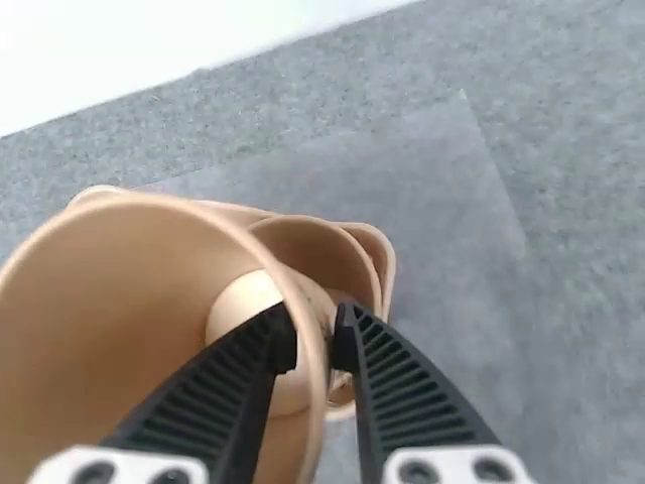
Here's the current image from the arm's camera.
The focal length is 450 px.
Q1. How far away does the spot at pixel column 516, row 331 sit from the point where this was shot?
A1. 31.9 cm

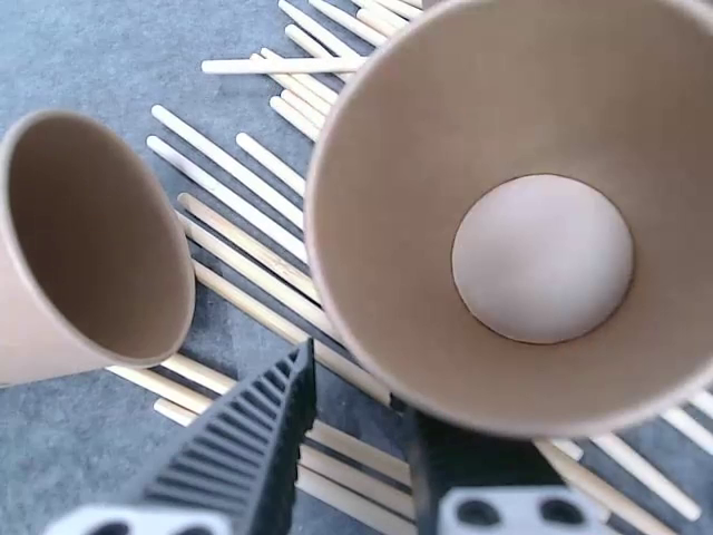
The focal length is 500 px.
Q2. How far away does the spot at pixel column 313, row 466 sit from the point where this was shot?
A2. 15.2 cm

